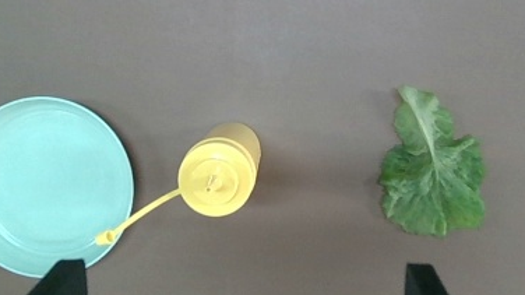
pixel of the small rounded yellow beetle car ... not in this picture
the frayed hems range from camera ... no frayed hems in view
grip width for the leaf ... 0.11 m
